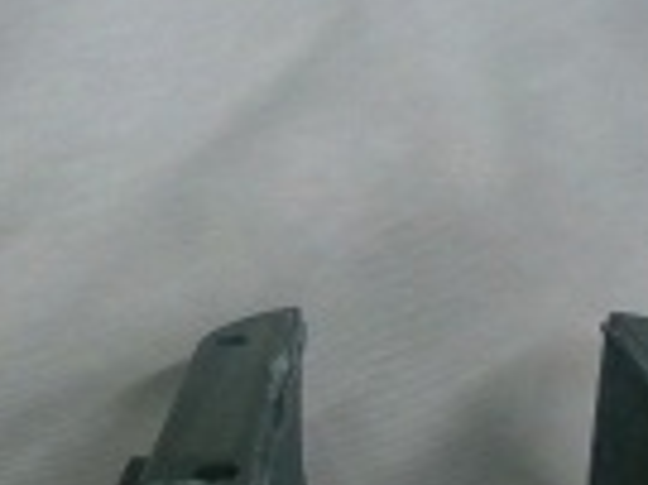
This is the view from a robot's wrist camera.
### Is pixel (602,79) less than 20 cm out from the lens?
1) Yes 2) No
1

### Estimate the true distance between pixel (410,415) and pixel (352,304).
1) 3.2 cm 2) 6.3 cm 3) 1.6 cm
3

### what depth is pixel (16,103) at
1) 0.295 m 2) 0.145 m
2

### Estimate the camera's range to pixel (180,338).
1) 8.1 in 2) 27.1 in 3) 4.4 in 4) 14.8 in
3

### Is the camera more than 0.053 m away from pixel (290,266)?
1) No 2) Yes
2

